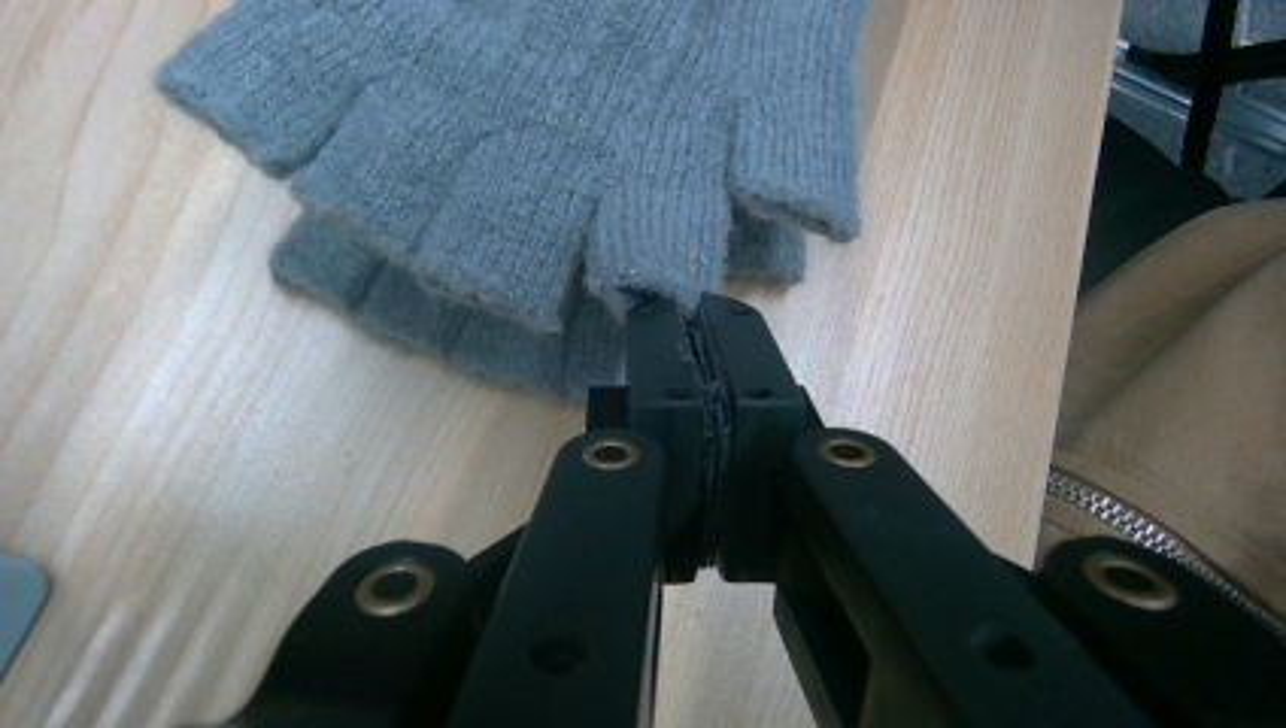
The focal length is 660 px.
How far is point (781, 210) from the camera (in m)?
0.116
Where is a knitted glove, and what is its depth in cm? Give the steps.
Position in the image: (538, 138)
Opposite edges: (262, 165), (853, 165)
Apparent size = 853 − 262 = 591 px
True size ≈ 10.8 cm
Depth = focal length × true size / apparent size = 660 × 10.8 / 591 = 12.1 cm
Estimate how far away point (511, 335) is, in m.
0.146
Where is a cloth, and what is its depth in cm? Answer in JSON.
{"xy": [1172, 417], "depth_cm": 18.2}
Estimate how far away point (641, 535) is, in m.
0.063
